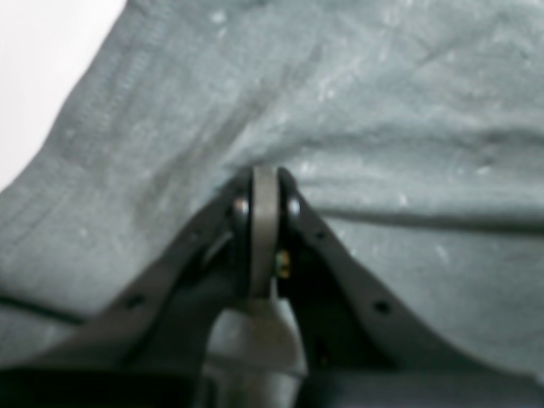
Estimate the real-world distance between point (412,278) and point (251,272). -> 0.087 meters.
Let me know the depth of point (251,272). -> 0.107 meters.
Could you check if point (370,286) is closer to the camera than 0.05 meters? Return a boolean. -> False
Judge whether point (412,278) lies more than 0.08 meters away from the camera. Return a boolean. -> True
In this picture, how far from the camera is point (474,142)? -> 0.154 meters.
